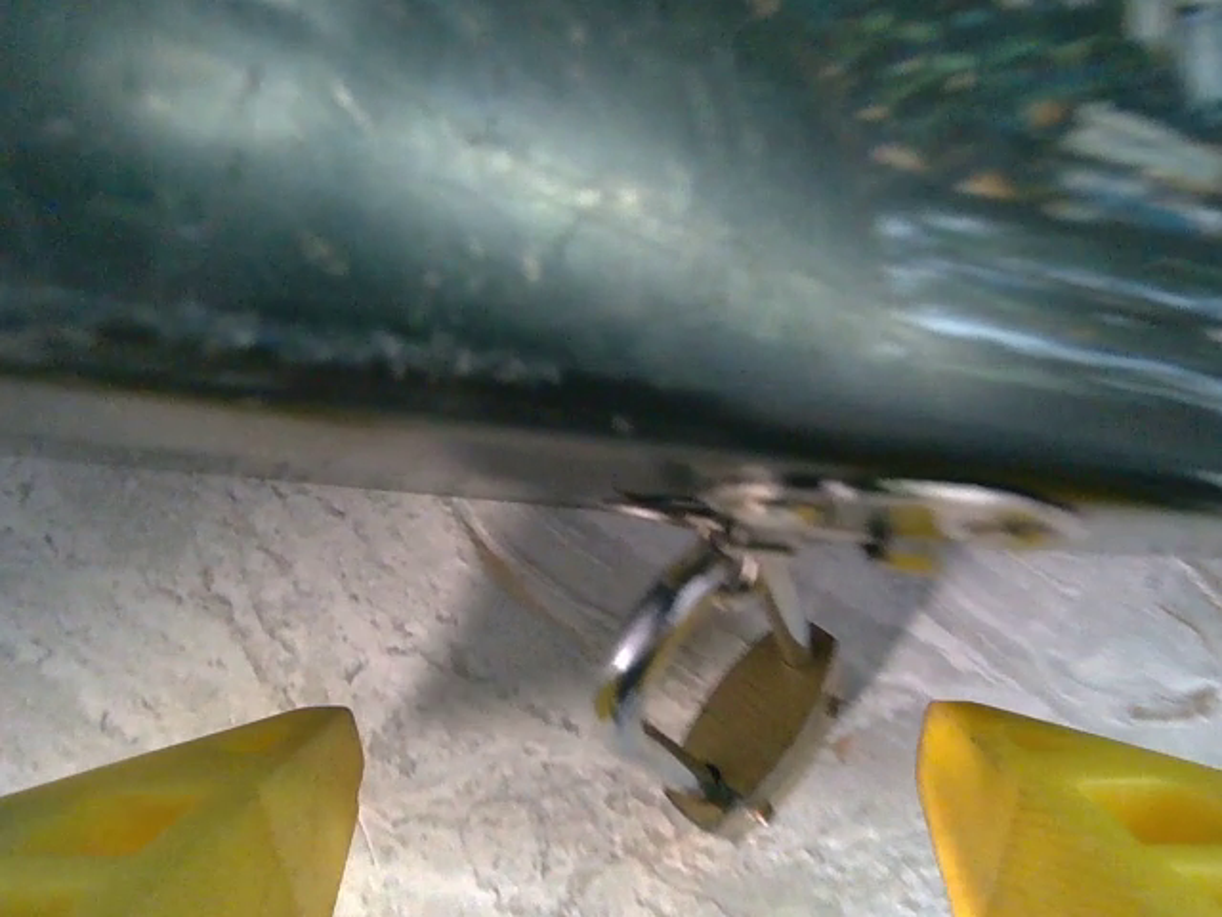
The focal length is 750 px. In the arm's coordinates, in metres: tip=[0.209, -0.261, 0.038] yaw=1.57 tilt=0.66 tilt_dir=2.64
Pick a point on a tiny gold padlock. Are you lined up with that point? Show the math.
Tiny gold padlock: pixel (755, 709)
Going straight down, the gripper lands at: (579, 707)
Error right in the image ≈ 0.018 m
Error up in the image ≈ 0.002 m
Image right, in the arm's axes = (cos(yaw), sin(yaw)) = (cos(1.57), sin(1.57)) = (0.001, 1.000)
Image up, in the arm's axes = (-sin(yaw), cos(yaw)) = (-1.000, 0.001)
Move = error right · image right + error up · image up = 0.018 · (0.001, 1.000) + 0.002 · (-1.000, 0.001) = (-0.002, 0.018) m
New position = tip + move = (0.209, -0.261) + (-0.002, 0.018) = (0.207, -0.243) m
Length of the move = √((-0.002)² + 0.018²) = 0.018 m
Lined up (within 0.02 m)? 0.018 < 0.02, so yes
